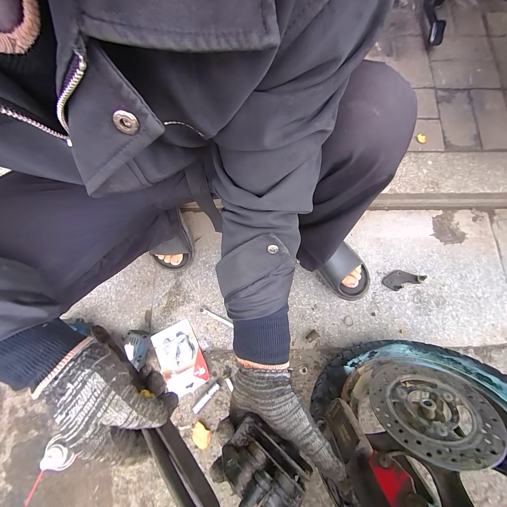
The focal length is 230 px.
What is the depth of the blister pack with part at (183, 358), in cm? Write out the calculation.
Endpoints: (167, 327), (193, 393)
Physical span ≈ 18.1 cm
Span in pixels = sqrt((193 - 167)^2 + (393 - 327)^2) = 71 px
Distance = focal length * physical span / span in pixels = 230 * 18.1 / 71 = 58.6 cm
